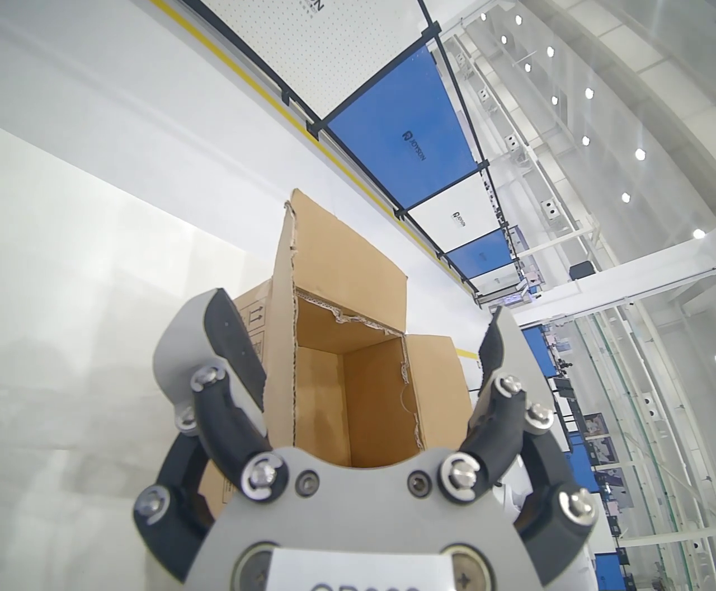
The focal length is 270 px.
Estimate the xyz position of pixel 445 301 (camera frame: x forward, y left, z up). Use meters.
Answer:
(3.756, -1.129, -0.088)

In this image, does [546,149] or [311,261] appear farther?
[546,149]

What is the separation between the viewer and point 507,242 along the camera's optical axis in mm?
4067

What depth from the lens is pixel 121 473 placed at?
0.25 metres

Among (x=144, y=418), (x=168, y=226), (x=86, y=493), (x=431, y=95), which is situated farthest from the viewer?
(x=431, y=95)

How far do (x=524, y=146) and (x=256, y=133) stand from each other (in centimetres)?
574.4

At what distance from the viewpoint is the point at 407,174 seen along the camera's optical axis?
2772 mm

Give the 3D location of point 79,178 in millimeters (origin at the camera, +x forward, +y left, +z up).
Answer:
(297, 346, 142)

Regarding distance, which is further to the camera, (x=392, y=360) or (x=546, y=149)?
(x=546, y=149)

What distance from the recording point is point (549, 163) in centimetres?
563.9

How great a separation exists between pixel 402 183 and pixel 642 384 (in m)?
6.50

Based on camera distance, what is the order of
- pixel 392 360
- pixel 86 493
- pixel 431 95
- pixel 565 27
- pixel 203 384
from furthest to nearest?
1. pixel 565 27
2. pixel 431 95
3. pixel 392 360
4. pixel 86 493
5. pixel 203 384

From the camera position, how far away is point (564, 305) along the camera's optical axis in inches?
199.09

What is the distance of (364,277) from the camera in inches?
16.57

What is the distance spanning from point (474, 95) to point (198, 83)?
5867 millimetres

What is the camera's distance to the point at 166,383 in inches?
3.18

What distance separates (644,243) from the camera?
4.62 m

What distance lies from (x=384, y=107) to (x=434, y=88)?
1.340 ft

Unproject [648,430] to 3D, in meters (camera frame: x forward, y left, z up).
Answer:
(4.856, -5.712, -2.733)

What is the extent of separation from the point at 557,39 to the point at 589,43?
0.66m

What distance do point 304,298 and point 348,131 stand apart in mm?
2422

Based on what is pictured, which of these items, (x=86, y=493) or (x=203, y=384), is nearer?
(x=203, y=384)

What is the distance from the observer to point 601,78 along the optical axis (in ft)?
13.87
